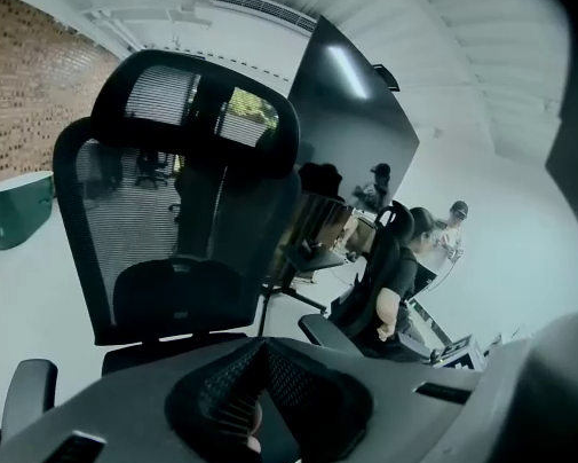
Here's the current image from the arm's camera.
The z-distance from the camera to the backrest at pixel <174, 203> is 25.5 centimeters.
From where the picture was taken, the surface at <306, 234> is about 113.4 centimeters away.
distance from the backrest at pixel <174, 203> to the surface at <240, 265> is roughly 19.8 centimeters
